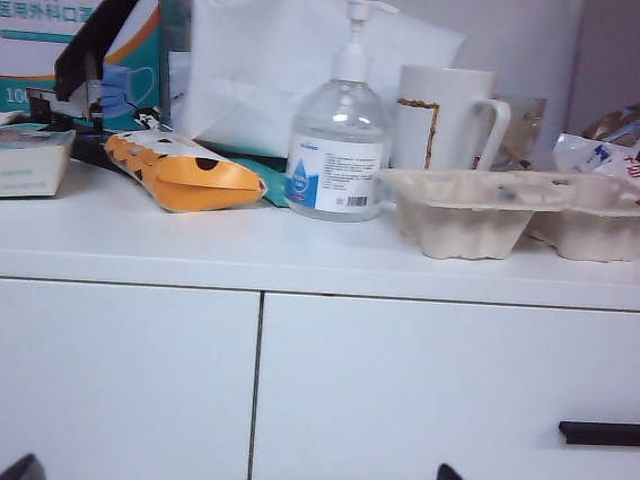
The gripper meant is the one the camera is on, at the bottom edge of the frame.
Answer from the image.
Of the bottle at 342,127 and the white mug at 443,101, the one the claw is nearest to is the bottle.
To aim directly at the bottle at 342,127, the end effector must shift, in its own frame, down.
